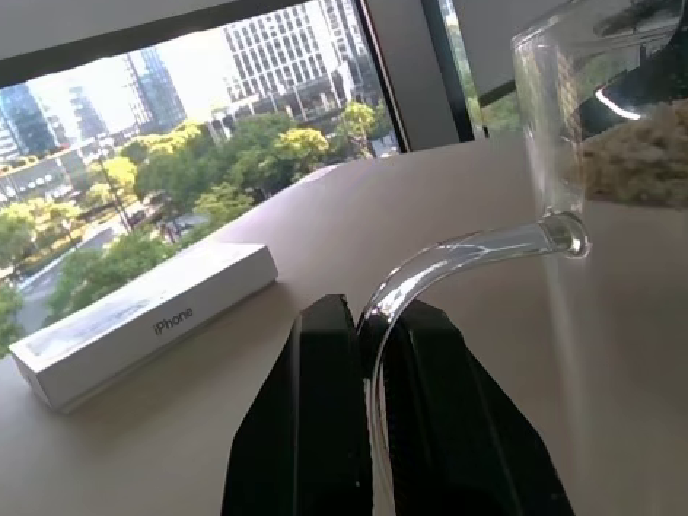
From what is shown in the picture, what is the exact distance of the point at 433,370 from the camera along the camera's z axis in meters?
0.074

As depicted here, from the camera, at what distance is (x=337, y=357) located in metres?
0.076

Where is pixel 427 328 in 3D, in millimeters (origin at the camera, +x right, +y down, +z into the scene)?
(12, 10, 82)

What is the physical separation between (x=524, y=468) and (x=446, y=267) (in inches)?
1.43

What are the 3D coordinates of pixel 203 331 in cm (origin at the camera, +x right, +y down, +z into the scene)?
(-9.0, 4.7, 37.0)

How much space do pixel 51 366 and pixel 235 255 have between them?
0.140 meters

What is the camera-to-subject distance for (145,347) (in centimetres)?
35.6

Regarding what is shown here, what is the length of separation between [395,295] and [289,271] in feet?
1.099

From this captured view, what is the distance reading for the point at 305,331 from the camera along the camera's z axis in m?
0.081

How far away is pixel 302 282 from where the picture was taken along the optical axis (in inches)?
15.42

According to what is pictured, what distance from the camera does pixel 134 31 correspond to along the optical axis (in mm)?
647

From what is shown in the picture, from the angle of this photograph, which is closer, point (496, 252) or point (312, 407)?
point (312, 407)

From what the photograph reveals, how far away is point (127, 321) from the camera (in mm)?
352

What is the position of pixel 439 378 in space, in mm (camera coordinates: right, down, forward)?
(12, 15, 73)

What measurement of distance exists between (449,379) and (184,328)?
0.320 metres

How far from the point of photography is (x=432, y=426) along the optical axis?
0.221 ft

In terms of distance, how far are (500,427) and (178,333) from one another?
0.325 m

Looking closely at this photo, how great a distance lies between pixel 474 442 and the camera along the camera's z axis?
2.62 inches
